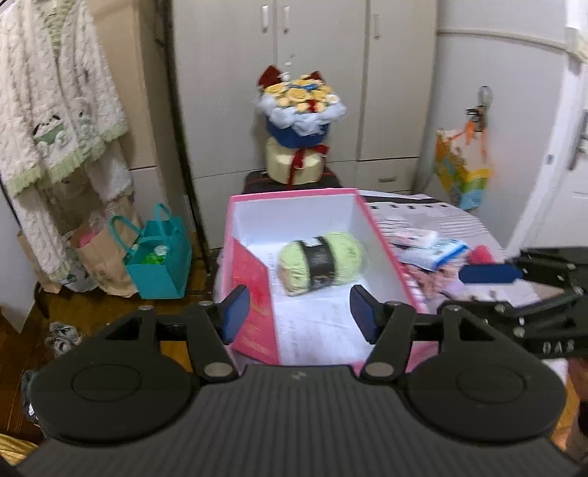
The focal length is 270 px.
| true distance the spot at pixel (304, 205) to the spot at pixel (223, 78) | 27 in |
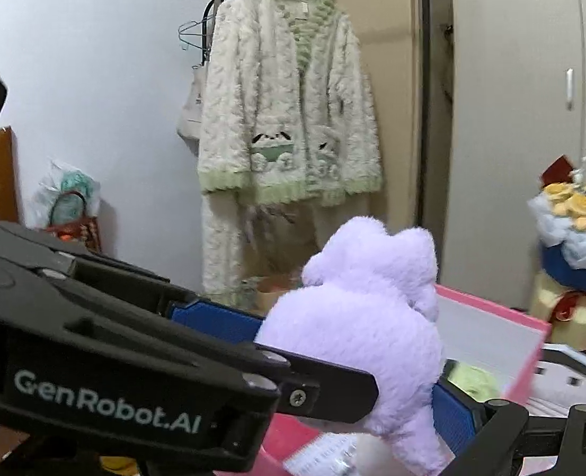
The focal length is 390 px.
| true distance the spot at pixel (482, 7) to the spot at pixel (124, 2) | 49 in |
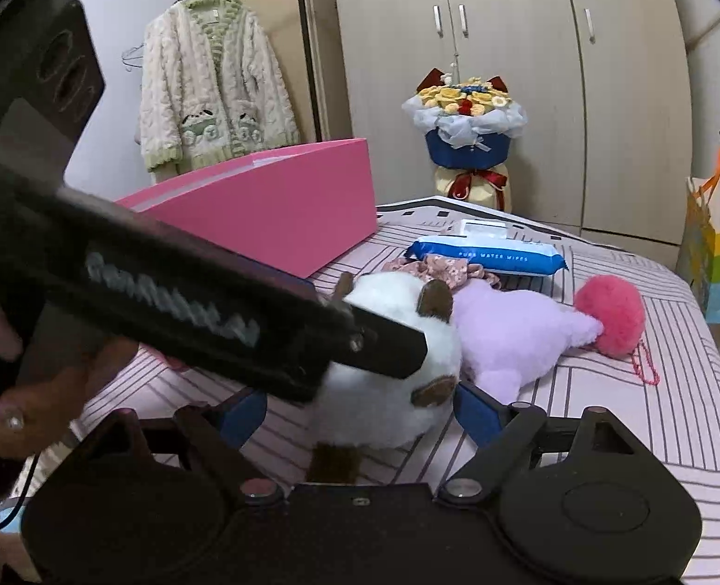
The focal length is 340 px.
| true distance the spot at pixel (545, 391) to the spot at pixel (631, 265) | 10 in |
